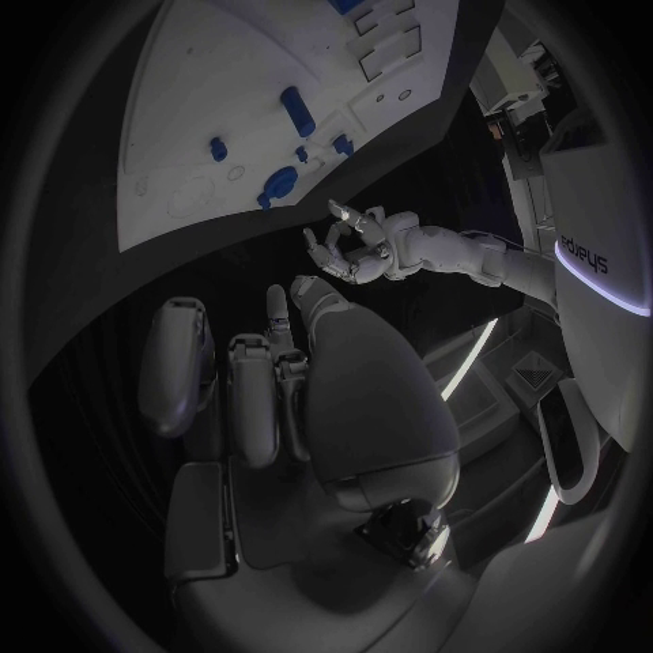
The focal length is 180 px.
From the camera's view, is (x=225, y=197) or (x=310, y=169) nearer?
(x=225, y=197)

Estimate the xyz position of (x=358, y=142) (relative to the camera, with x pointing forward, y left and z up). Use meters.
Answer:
(0.275, -0.069, 0.280)

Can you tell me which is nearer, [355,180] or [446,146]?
[355,180]

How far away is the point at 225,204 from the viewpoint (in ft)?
0.758

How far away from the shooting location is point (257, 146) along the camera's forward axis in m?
0.162

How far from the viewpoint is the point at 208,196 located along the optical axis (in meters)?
0.188

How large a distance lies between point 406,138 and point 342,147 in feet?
0.886

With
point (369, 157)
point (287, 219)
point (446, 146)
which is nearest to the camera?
point (369, 157)

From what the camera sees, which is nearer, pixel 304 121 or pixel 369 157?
pixel 304 121

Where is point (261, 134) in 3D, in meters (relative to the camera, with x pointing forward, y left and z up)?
(0.148, 0.065, 0.165)

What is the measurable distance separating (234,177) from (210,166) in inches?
1.94

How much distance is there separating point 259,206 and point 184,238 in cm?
14.7

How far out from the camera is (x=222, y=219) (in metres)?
0.270

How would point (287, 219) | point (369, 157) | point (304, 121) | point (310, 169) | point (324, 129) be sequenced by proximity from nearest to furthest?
point (304, 121), point (324, 129), point (310, 169), point (369, 157), point (287, 219)

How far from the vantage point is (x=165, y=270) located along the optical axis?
0.256m

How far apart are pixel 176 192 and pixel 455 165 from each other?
51.65 inches

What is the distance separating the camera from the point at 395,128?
0.281 metres

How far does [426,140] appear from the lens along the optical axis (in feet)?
1.337

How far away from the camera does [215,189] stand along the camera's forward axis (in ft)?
0.611

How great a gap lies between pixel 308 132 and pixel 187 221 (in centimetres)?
19.0

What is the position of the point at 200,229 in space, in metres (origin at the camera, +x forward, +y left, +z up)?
(0.245, 0.200, 0.128)

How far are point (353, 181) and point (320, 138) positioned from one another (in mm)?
340

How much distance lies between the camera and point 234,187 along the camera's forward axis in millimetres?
210
